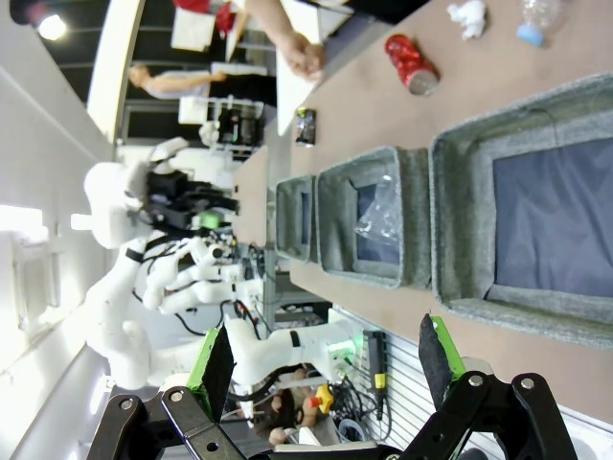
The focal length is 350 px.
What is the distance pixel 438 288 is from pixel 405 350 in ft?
1.559

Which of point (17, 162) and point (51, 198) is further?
point (51, 198)

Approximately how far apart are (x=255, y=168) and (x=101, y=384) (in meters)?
4.035

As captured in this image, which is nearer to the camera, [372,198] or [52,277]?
[372,198]

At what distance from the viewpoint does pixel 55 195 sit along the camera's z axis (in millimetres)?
2865

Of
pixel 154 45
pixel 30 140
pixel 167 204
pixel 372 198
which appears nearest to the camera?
pixel 167 204

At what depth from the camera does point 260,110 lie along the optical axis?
16.637 ft

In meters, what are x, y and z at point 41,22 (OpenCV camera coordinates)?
(-3.950, -3.250, 3.401)

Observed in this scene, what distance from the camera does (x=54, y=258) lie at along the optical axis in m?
2.777

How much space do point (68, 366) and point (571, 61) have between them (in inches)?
167.11

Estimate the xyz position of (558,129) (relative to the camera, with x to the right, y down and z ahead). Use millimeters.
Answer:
(280, -120, 300)

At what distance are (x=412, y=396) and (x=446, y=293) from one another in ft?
1.633

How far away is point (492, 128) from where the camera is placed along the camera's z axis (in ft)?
1.179

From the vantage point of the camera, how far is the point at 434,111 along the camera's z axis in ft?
1.703

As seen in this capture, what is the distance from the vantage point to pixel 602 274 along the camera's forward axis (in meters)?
0.259

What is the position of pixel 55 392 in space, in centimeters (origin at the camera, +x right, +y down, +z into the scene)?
(-236.3, 145.7, 249.1)

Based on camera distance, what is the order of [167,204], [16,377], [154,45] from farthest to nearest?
1. [154,45]
2. [16,377]
3. [167,204]

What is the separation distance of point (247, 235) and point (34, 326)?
1.993 m

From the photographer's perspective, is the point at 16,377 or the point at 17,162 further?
the point at 17,162

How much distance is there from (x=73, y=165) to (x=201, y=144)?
2.591 metres

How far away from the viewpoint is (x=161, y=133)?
5439 mm

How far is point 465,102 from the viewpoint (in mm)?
450

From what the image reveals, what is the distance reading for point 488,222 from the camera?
41.4 cm
